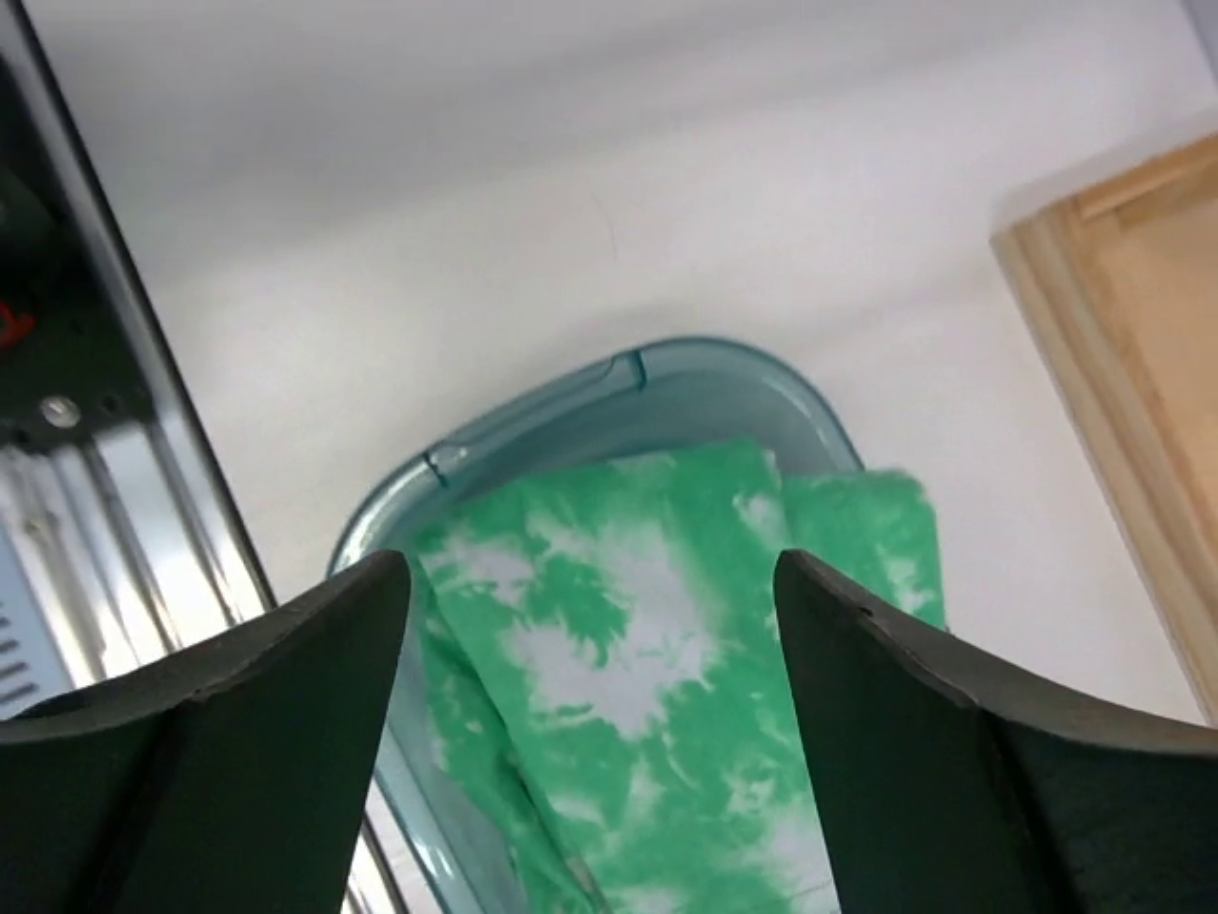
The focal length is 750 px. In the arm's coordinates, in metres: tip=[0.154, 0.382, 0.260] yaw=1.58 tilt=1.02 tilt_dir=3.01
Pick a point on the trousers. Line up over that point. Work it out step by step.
Trousers: pixel (648, 655)
Spot straight below the gripper: (502, 561)
Gap right in the picture: about 0.068 m
Gap up in the picture: about -0.042 m
Picture right, in the arm's axes = (cos(yaw), sin(yaw)) = (cos(1.58), sin(1.58)) = (-0.009, 1.000)
Picture up, in the arm's axes = (-sin(yaw), cos(yaw)) = (-1.000, -0.009)
Move = gap right * picture right + gap up * picture up = 0.068 * (-0.009, 1.000) + (-0.042) * (-1.000, -0.009) = (0.041, 0.068) m
Goal = tip + move = (0.154, 0.382) + (0.041, 0.068) = (0.195, 0.450) m
Length of the move = sqrt(0.041^2 + 0.068^2) = 0.079 m
Lined up before the move (within 0.02 m)? 0.079 >= 0.02, so no
